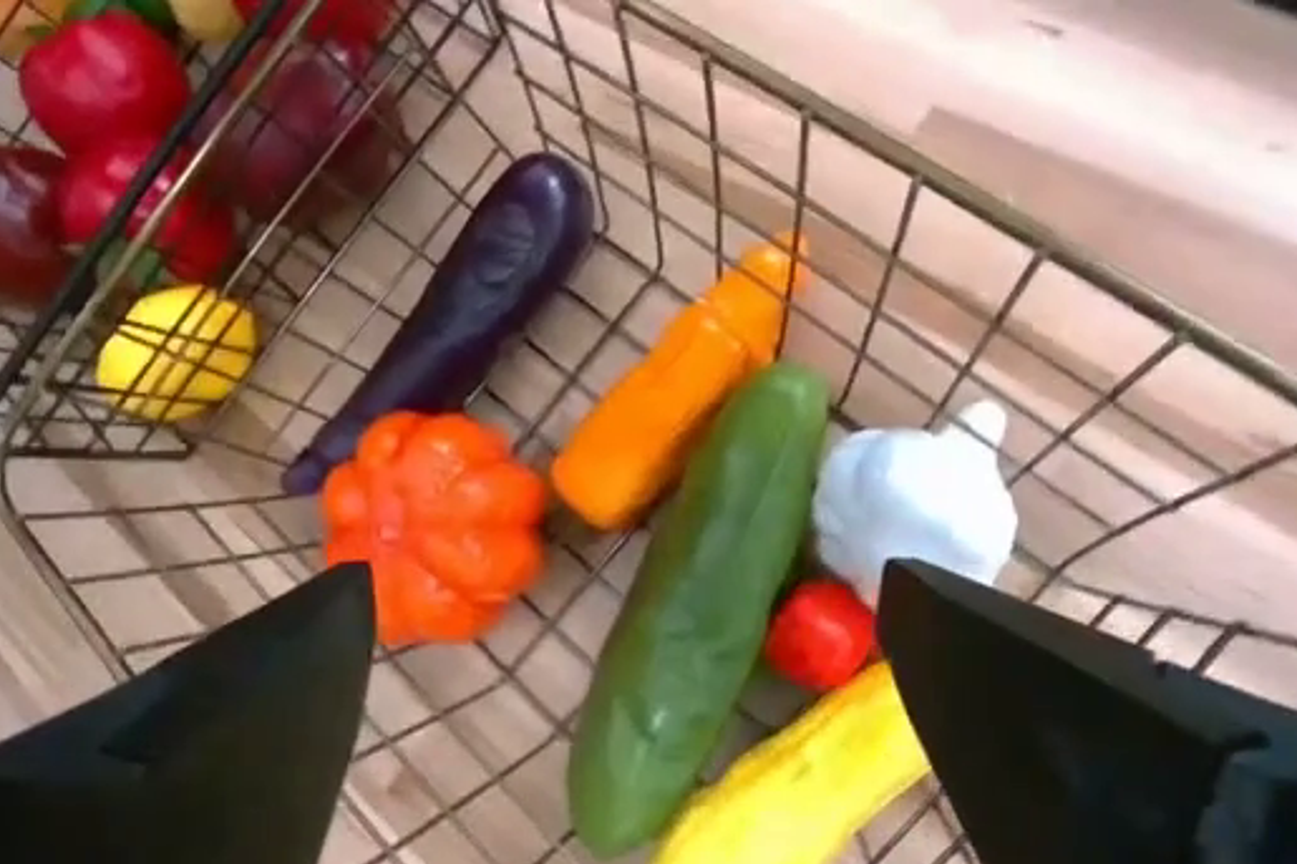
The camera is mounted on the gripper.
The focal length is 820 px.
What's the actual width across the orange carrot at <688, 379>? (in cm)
2.9 centimeters
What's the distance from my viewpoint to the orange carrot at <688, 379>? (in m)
0.274 meters
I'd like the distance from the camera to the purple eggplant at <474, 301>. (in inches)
11.8 inches
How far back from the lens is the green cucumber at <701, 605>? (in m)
0.253 meters
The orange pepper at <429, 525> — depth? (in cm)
26.3 centimeters
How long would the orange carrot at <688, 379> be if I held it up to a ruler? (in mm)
125 millimeters
